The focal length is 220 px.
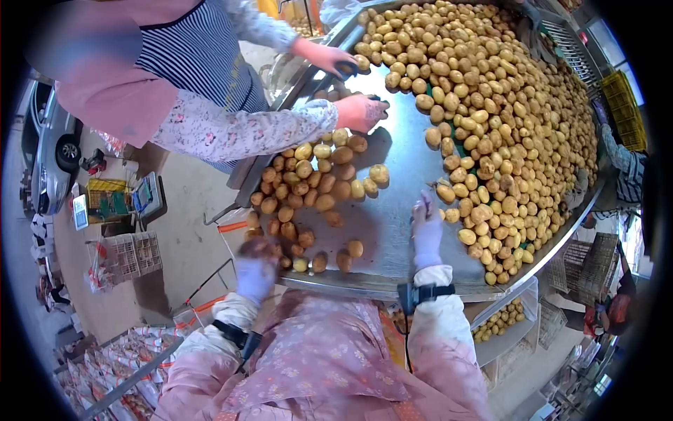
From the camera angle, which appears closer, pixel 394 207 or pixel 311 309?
pixel 394 207

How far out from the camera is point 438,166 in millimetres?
525

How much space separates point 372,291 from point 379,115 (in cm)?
40.1

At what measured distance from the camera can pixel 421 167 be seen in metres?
0.528

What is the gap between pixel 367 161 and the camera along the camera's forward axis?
1.798 feet

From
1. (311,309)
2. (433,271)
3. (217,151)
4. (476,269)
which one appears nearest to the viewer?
(217,151)

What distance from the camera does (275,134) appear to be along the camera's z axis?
1.074 feet

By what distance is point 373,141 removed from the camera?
54.0 centimetres

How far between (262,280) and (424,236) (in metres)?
0.354

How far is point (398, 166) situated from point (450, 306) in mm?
361

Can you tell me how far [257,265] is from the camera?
444 millimetres

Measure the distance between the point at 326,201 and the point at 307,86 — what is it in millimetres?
309

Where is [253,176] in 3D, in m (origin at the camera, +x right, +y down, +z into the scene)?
(-0.200, -0.080, 0.540)

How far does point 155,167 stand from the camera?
4.193ft

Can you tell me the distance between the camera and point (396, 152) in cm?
53.3

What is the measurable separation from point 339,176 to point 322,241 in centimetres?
18.2

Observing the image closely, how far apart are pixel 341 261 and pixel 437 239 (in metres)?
0.240

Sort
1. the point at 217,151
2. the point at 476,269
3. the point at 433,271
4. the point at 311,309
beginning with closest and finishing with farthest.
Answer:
1. the point at 217,151
2. the point at 433,271
3. the point at 476,269
4. the point at 311,309

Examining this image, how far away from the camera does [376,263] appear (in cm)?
55.4

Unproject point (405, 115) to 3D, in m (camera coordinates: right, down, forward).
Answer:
(0.204, -0.245, 0.519)

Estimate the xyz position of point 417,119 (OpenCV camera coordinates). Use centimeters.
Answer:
(23.7, -23.6, 51.7)

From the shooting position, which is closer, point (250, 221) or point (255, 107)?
point (255, 107)

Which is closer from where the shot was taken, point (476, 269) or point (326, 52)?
point (326, 52)
